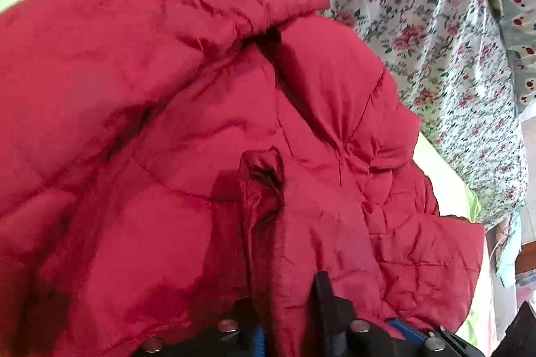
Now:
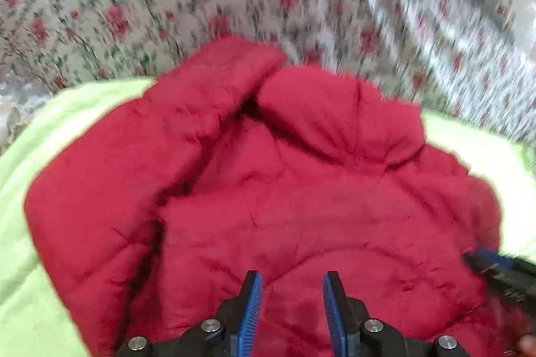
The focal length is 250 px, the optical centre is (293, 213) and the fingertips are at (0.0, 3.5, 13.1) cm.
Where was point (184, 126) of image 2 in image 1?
[189, 23]
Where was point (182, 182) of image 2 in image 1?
[157, 98]
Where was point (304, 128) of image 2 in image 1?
[314, 91]
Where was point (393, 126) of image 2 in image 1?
[396, 130]
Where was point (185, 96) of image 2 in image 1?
out of view
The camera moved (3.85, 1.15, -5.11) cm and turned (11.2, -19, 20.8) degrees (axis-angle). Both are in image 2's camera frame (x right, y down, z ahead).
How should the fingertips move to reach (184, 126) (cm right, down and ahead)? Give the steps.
In image 1: (189, 23)
Lens distortion: too large to triangulate
Depth: about 17.3 cm
Right of the camera: about -8.4 cm
Down from the camera: about -6.8 cm
Offset = (right, down, depth) - fingertips = (-8.4, -6.8, 17.3) - (0.0, 3.5, 13.1) = (-8.4, -10.3, 4.2) cm
Would closing now pinch that exact spot? no
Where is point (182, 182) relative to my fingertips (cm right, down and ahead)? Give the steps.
In image 1: (157, 98)
Lens distortion: too large to triangulate
Depth: about 15.8 cm
Right of the camera: about -7.6 cm
Down from the camera: about -2.1 cm
Offset = (right, down, depth) - fingertips = (-7.6, -2.1, 15.8) - (0.0, 3.5, 13.1) = (-7.6, -5.6, 2.7) cm
Would closing now pinch that exact spot? no
